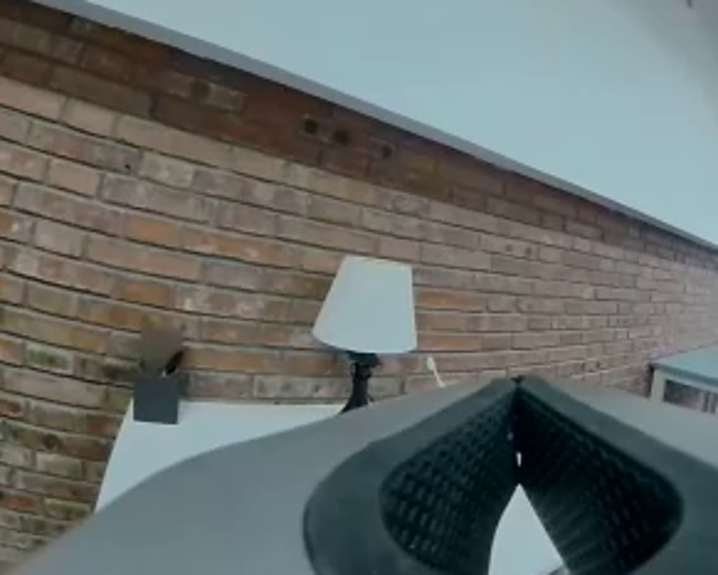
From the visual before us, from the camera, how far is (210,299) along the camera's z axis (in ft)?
2.735

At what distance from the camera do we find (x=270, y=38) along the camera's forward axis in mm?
639

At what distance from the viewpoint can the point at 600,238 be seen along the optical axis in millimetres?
1234

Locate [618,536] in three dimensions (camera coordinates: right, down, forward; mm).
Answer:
(50, 59, 64)

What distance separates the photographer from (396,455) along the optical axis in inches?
3.12

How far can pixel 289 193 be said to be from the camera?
0.847 m

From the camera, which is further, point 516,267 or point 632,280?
point 632,280

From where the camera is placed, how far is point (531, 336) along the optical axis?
45.67 inches

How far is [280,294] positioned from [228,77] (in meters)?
0.473

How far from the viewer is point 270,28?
24.94 inches

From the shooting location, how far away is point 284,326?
89.4cm

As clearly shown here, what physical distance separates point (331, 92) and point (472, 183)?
1.582 ft

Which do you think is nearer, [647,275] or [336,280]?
[336,280]

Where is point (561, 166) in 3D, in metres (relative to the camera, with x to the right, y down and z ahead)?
(0.571, -0.348, 0.930)

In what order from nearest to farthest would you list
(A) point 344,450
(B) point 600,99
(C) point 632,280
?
(A) point 344,450 < (B) point 600,99 < (C) point 632,280

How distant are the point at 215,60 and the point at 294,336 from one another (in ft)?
1.949

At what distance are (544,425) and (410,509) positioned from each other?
0.136 feet

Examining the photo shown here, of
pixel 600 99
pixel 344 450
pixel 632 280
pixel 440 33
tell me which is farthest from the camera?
pixel 632 280

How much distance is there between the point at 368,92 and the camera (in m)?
0.718

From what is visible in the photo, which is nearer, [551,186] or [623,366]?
[551,186]

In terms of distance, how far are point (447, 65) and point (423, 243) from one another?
1.490 feet

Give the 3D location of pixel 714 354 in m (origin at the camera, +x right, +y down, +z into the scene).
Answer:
(2.092, 0.551, 1.624)

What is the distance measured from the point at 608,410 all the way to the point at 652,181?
157.0 centimetres
